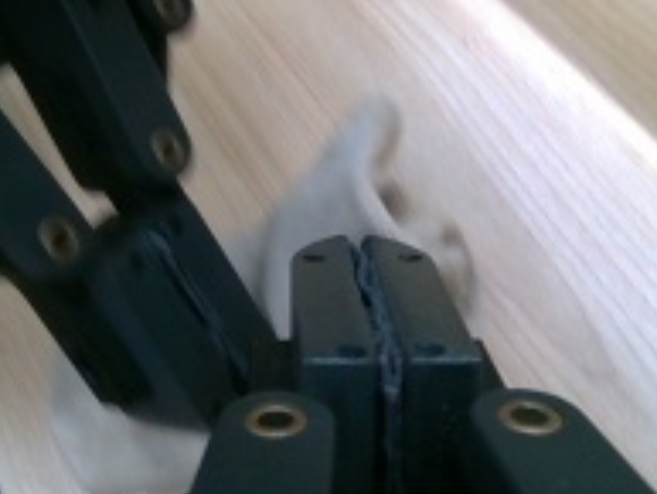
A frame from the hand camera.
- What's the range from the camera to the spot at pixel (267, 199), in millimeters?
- Its depth is about 184mm.
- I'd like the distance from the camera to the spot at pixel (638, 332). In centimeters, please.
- Roughly 16cm.
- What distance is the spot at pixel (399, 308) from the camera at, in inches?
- 3in or so.
